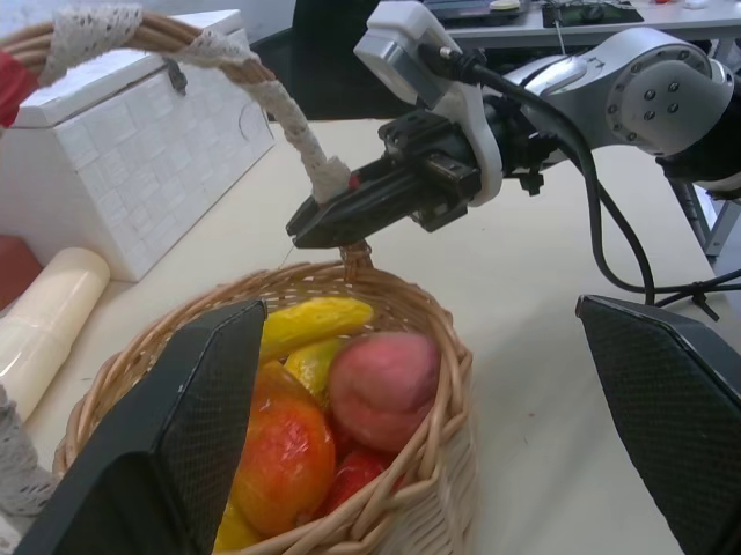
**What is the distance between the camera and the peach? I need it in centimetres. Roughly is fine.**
22 cm.

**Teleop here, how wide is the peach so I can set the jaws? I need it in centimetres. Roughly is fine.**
6 cm.

